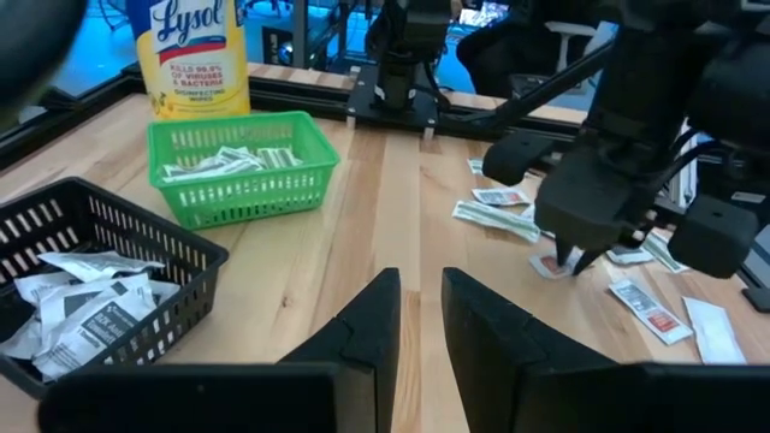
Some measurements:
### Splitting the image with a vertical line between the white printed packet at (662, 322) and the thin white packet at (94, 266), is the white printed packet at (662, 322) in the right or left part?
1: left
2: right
2

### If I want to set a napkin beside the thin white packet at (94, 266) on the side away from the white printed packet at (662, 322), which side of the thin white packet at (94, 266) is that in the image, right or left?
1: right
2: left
2

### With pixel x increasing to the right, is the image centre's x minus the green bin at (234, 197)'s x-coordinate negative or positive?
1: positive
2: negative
1

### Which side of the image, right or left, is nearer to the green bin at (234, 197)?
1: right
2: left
2

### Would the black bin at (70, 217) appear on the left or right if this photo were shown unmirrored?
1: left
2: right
1

